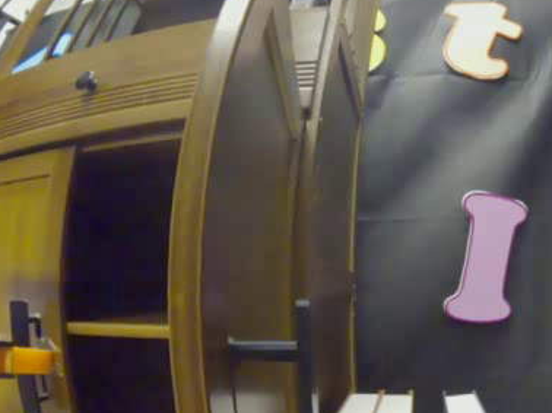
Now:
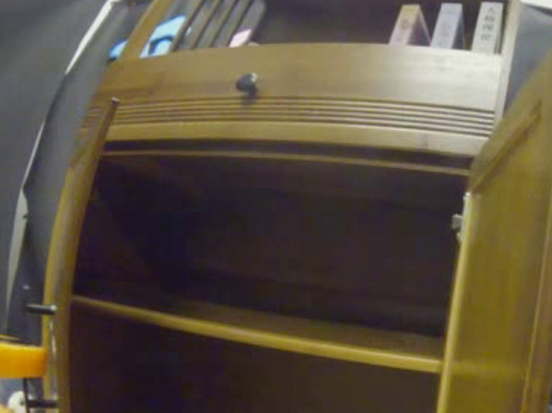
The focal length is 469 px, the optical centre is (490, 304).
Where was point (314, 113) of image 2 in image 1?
[144, 95]
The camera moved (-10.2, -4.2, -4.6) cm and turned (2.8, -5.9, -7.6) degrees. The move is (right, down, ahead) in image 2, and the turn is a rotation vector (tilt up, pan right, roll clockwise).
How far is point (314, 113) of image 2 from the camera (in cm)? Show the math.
In image 1: (144, 95)
Lens distortion: too large to triangulate
Depth by eye ~ 43.5 cm
